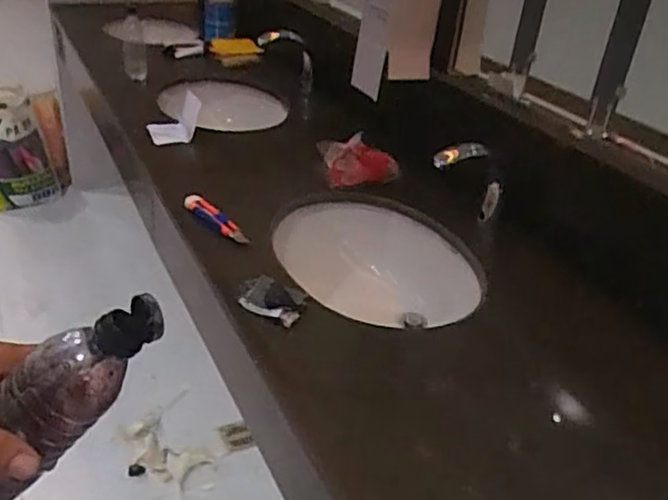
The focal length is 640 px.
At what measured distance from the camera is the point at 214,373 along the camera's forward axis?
6.561ft

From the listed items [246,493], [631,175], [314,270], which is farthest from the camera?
[246,493]

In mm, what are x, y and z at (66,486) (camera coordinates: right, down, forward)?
(-664, 587, 1594)

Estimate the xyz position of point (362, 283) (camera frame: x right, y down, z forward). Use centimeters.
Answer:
(6.1, 7.0, 134.9)

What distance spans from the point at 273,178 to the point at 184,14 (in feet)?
4.11

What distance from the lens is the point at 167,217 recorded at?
1190 millimetres

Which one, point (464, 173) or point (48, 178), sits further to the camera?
point (48, 178)

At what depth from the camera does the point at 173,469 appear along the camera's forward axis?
1.70 metres

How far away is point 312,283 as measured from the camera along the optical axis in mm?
1377

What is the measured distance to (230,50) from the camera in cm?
203.6

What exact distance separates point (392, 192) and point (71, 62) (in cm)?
121.0

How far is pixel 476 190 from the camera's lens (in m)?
1.21

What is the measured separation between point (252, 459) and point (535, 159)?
3.595ft

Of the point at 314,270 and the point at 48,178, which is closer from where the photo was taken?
the point at 314,270

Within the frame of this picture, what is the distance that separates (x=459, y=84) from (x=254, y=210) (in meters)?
0.50

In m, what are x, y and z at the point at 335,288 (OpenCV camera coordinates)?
(0.004, 0.082, 1.372)

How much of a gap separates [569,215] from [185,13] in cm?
170.2

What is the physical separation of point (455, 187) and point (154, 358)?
1234 millimetres

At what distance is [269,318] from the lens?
36.64 inches

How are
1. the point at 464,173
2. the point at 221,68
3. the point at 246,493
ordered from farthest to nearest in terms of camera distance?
the point at 221,68, the point at 246,493, the point at 464,173

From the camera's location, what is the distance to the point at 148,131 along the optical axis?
59.50 inches

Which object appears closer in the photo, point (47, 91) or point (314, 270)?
point (314, 270)

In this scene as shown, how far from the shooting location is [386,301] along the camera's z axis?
1.33 metres
